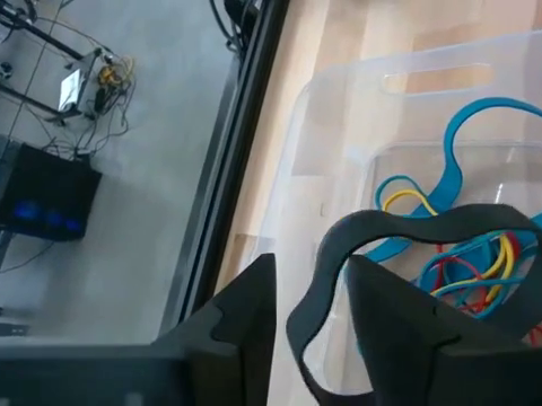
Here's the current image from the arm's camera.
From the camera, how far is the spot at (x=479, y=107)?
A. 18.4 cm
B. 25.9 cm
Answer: A
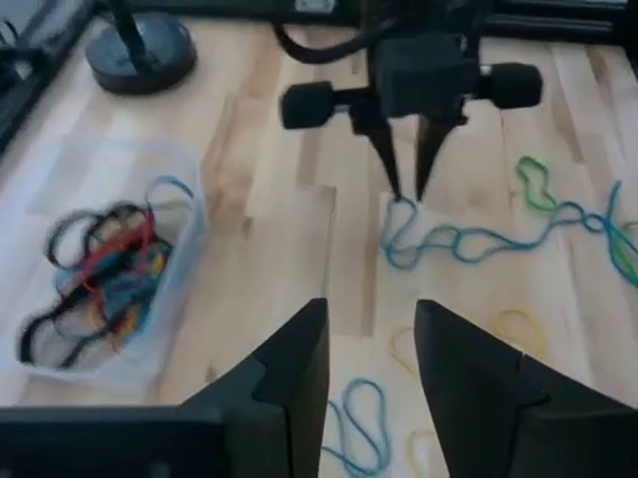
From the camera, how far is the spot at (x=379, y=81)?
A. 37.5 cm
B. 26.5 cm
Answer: B
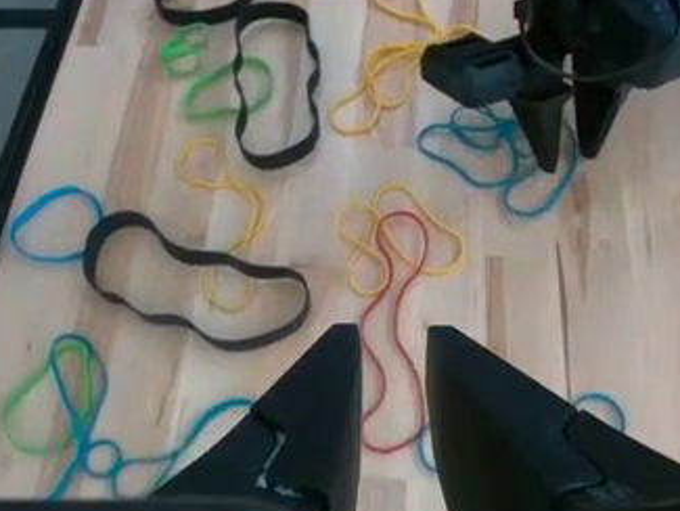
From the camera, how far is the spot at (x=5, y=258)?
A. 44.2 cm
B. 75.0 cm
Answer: A
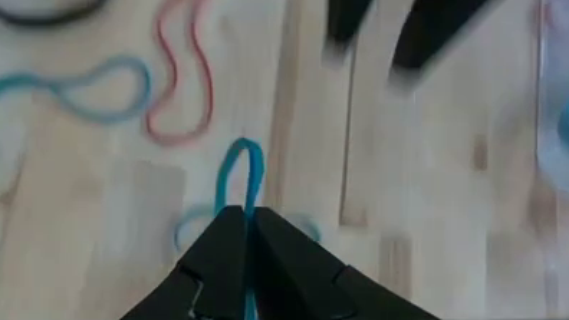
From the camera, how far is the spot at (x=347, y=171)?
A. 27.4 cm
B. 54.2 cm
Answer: A
